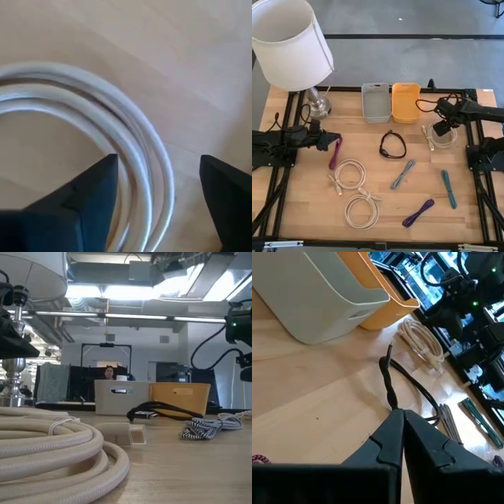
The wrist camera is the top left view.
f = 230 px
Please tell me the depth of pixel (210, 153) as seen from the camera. 14 centimetres
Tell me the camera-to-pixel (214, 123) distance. 14 centimetres
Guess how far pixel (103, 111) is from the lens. 12 centimetres
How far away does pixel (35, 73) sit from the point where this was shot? 11 centimetres
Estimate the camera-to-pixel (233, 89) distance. 13 centimetres
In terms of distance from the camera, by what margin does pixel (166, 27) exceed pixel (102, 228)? 4 centimetres
